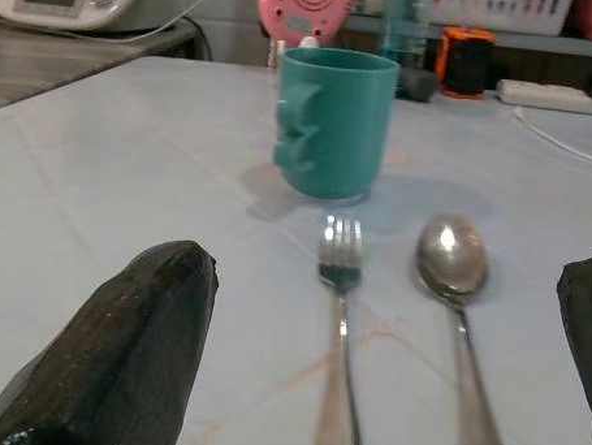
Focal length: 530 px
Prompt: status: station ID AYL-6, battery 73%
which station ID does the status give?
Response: The station ID is AYL-6.

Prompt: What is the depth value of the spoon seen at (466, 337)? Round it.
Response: 24cm

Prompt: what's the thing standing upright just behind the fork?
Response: It's a teal mug.

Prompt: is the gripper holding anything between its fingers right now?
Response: No, nothing's gripped.

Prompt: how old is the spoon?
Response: Can't tell from the photo.

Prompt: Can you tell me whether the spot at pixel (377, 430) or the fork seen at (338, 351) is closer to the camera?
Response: the spot at pixel (377, 430)

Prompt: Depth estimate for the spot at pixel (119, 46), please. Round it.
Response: 87cm

